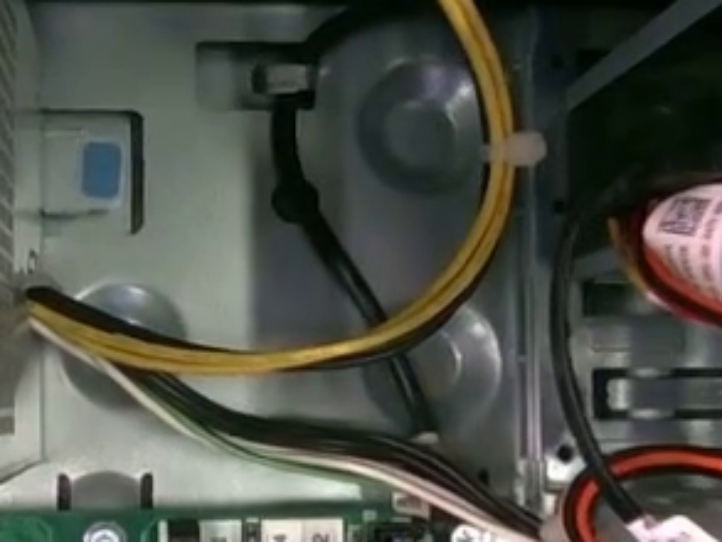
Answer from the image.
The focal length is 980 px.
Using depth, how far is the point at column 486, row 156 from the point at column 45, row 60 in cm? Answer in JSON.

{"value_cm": 10.0}

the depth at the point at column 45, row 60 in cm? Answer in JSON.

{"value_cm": 20.5}

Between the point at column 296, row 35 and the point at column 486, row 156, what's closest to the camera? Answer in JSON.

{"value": "point at column 486, row 156"}

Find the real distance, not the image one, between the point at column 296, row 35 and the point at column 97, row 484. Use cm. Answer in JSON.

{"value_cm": 10.5}

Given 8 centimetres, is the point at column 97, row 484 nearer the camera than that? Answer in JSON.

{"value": false}

